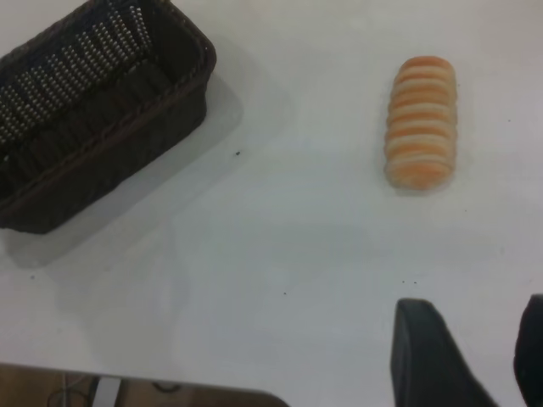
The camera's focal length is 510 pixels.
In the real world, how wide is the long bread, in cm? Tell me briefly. Close to 6.3 cm.
